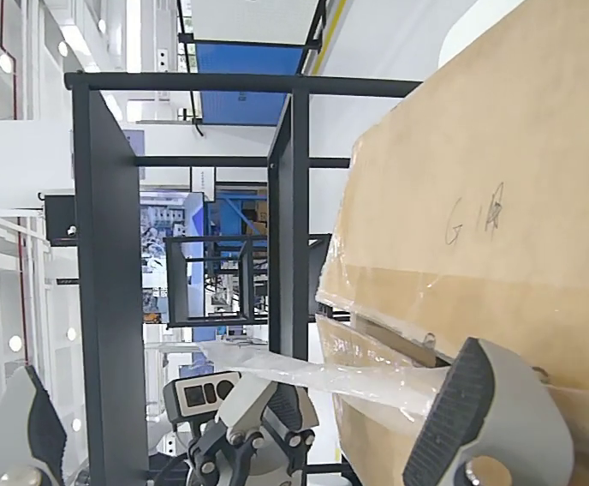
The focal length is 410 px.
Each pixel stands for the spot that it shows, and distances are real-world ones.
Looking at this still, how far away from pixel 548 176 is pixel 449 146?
0.062 metres

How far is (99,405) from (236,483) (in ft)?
1.604

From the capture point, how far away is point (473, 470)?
0.065 metres

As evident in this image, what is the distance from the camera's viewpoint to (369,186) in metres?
0.277

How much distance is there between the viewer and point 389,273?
22.7 cm

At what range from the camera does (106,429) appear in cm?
61.8

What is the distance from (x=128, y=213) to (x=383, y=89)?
54.3cm

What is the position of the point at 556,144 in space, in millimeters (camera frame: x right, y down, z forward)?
(73, -27, 126)

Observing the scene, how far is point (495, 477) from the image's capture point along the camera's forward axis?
6.4 centimetres

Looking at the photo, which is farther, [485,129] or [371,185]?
[371,185]

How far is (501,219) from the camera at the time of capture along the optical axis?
0.474ft

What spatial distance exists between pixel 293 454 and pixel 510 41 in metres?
0.233

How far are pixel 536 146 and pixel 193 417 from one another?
0.280 metres

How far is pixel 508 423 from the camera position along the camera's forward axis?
0.071m

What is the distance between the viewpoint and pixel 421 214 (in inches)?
7.91

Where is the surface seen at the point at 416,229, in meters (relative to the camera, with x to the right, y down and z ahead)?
(0.056, -0.004, 0.205)

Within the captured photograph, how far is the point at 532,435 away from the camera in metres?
0.070

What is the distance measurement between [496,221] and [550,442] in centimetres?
9.0

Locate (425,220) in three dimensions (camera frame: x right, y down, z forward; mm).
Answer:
(58, -8, 197)
